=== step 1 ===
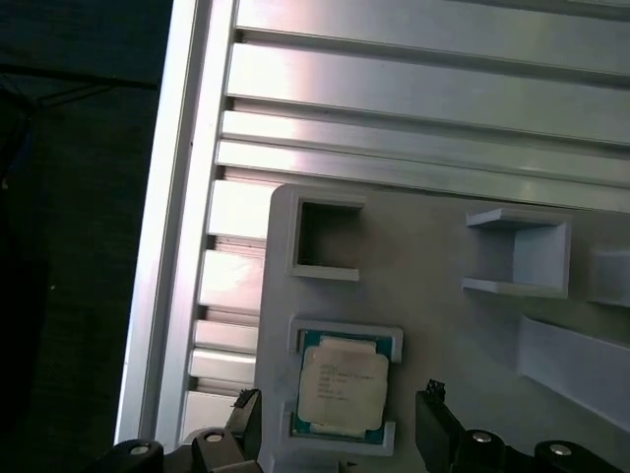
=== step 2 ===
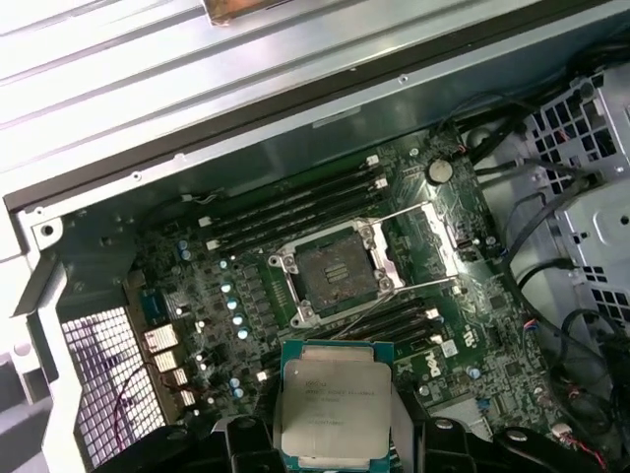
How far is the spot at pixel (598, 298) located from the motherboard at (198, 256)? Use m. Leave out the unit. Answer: 0.35
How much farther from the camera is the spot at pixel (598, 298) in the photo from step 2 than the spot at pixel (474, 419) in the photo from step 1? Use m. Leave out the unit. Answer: 0.13
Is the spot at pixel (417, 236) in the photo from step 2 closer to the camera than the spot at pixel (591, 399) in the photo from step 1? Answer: No
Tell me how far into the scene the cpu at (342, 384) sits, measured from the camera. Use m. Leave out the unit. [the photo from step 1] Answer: 0.19
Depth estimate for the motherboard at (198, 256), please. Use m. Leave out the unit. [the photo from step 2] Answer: 0.34
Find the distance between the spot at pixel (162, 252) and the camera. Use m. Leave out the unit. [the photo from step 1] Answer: 0.22
